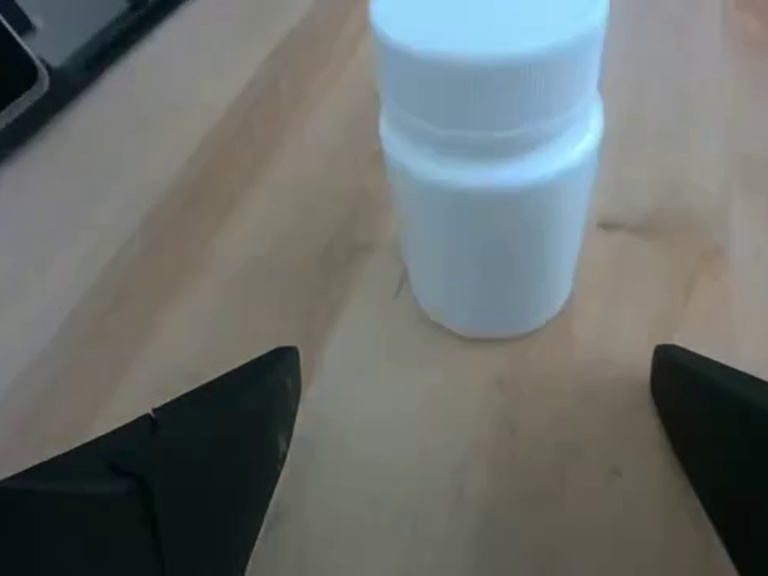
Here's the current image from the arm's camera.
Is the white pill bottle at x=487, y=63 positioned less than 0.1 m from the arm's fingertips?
yes
